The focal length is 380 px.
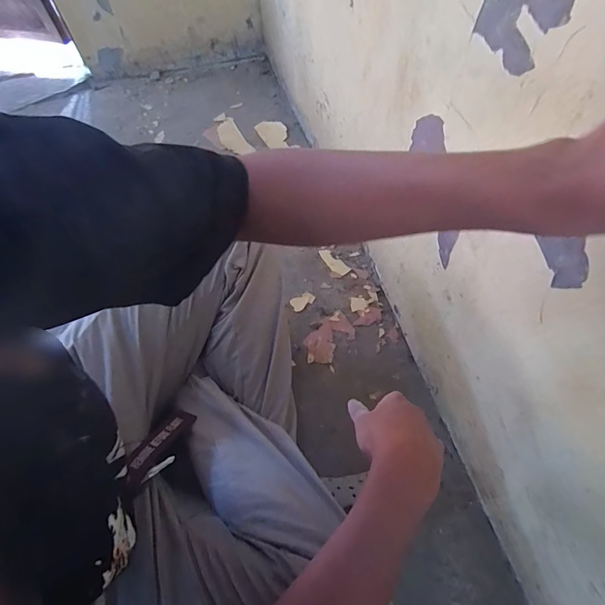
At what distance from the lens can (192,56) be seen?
51.50 inches

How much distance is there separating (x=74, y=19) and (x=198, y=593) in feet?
5.00

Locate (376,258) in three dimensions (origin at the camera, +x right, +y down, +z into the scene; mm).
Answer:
(153, -91, 792)

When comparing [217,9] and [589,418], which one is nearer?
[589,418]

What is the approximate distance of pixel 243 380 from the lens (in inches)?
22.93

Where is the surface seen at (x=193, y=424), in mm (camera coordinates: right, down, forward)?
(-157, 174, 545)

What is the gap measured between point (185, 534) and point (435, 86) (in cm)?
59.3

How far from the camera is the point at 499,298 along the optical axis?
43.3 centimetres

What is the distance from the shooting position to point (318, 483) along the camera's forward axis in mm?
469

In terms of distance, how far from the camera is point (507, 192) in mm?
220

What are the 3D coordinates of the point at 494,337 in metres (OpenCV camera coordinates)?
(0.233, 0.043, 0.462)

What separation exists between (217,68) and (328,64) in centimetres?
74.6

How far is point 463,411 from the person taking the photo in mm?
588

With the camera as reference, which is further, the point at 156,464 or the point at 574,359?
the point at 156,464

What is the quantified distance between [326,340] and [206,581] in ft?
1.46

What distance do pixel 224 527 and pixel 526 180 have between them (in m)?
0.46

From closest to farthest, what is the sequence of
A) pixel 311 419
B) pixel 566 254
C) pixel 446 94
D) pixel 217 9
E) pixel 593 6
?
1. pixel 593 6
2. pixel 566 254
3. pixel 446 94
4. pixel 311 419
5. pixel 217 9

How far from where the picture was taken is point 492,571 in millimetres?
606

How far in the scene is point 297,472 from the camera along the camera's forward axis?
47.5 cm

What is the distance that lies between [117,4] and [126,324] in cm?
114.5

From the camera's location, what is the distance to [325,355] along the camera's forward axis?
0.75 meters

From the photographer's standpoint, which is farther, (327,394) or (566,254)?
(327,394)

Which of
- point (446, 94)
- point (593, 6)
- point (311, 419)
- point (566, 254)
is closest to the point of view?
point (593, 6)
